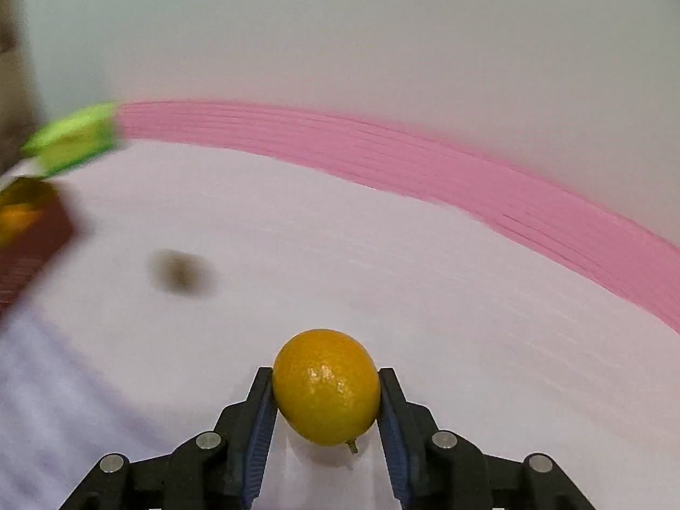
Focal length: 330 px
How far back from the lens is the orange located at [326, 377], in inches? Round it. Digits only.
4
